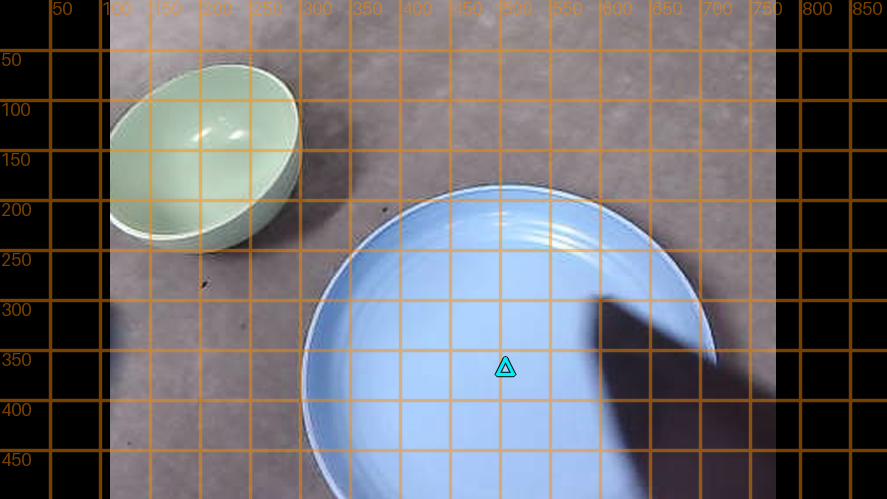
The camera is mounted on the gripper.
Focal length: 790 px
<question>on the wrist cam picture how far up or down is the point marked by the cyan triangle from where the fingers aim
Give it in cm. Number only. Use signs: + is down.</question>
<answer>18.5</answer>
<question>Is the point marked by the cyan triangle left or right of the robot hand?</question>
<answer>right</answer>
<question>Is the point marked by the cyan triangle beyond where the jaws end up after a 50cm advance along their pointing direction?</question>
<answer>Nope.</answer>
